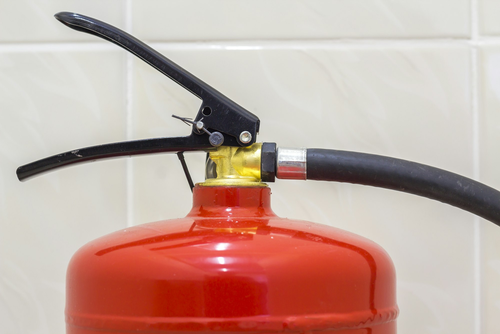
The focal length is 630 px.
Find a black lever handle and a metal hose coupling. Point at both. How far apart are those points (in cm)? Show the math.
Black lever handle: at (198, 140), depth: about 28.6 cm
Metal hose coupling: at (291, 163), depth: about 28.4 cm
Offset in the image plane: about 4.3 cm
Depth offset = 28.6 - 28.4 = 0.2 cm
Straight-line distance = sqrt(offset in the image plane^2 + depth offset^2) = sqrt(4.3^2 + 0.2^2) = 4.3 cm
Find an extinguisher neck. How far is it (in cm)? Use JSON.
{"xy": [231, 202], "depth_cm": 28.5}
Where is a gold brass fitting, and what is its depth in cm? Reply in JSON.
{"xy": [236, 166], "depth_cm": 28.9}
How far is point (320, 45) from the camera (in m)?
0.381
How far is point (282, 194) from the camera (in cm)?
37.8
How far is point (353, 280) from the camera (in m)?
0.254
